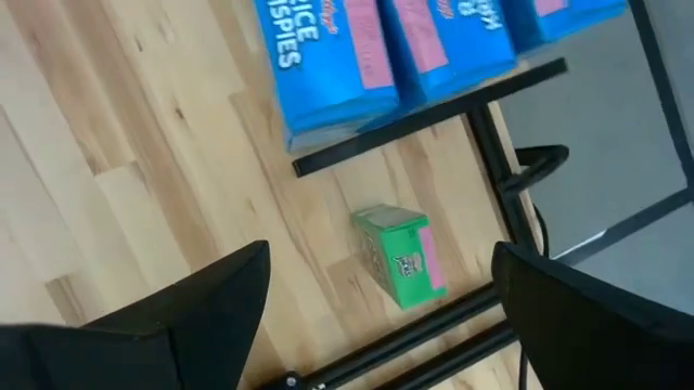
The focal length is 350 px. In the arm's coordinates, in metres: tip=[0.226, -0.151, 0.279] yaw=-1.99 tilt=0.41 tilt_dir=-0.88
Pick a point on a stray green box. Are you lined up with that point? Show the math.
Stray green box: at (403, 257)
Going straight down, the gripper lands at: (310, 216)
Offset right in the picture: about 0.069 m
Offset up in the picture: about -0.029 m
Picture right, in the arm's axes = (cos(yaw), sin(yaw)) = (cos(-1.99), sin(-1.99)) = (-0.407, -0.913)
Picture up, in the arm's axes = (-sin(yaw), cos(yaw)) = (0.913, -0.407)
Move = offset right * picture right + offset up * picture up = 0.069 * (-0.407, -0.913) + (-0.029) * (0.913, -0.407) = (-0.055, -0.051) m
Goal = tip + move = (0.226, -0.151) + (-0.055, -0.051) = (0.171, -0.202) m
Distance to move = sqrt((-0.055)^2 + (-0.051)^2) = 0.075 m
Lined up (within 0.02 m)? 0.075 >= 0.02, so no
